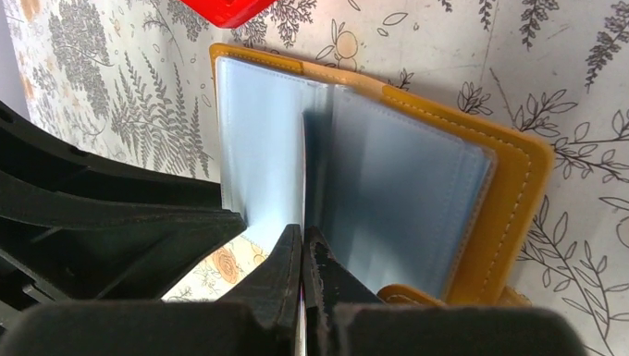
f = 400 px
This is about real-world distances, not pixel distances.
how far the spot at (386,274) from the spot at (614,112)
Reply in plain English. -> Estimated: 8.5 centimeters.
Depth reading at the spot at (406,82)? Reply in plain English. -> It's about 13.5 centimeters away.
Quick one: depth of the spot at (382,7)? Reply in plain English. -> That's 13.4 centimeters.
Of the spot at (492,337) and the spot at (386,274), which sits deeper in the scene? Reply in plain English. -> The spot at (386,274), by depth.
